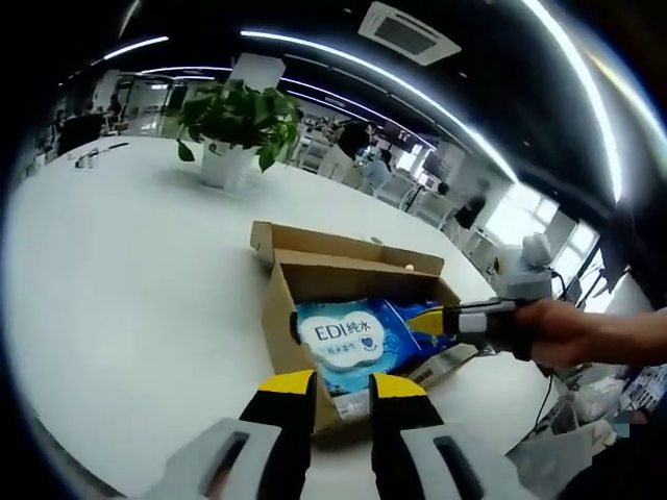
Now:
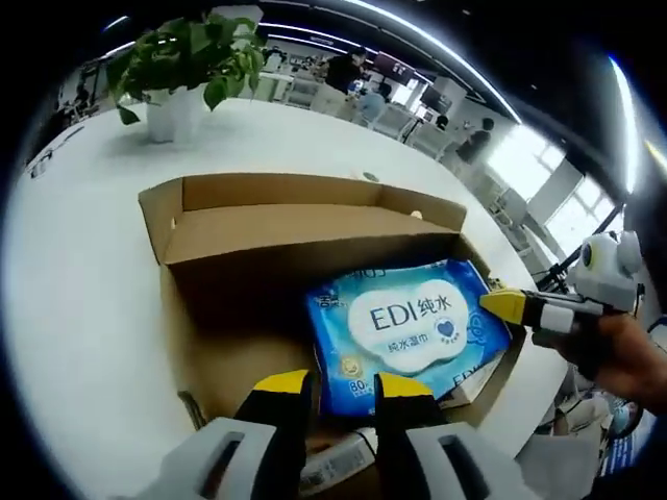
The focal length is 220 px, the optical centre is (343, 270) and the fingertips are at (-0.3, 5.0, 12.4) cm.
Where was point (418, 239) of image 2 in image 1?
[408, 279]
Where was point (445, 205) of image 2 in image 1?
[429, 259]
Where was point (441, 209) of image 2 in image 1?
[427, 262]
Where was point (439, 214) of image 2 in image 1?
[425, 265]
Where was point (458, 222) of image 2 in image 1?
[438, 269]
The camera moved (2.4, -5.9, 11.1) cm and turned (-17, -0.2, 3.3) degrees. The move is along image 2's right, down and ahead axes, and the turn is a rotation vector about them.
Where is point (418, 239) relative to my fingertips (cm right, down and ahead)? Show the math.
Same point in image 1: (408, 279)
Lens distortion: too large to triangulate
Depth by eye ≈ 19.8 cm
Right of the camera ≈ 7.1 cm
Down from the camera ≈ -3.0 cm
From the fingertips = (right, down, depth) - fingertips = (7.1, -3.0, 19.8) - (-0.3, 5.0, 12.4) = (7.4, -8.0, 7.4) cm
If I closed now, would that point be between the fingertips? no
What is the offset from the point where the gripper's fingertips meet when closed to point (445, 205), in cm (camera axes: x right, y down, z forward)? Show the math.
Same point in image 1: (429, 259)
Lens distortion: too large to triangulate
Depth by eye ≈ 26.5 cm
Right of the camera ≈ 13.7 cm
Down from the camera ≈ -8.8 cm
From the fingertips = (right, down, depth) - fingertips = (13.7, -8.8, 26.5) - (-0.3, 5.0, 12.4) = (14.0, -13.8, 14.1) cm
If I closed now, would that point be between the fingertips? no
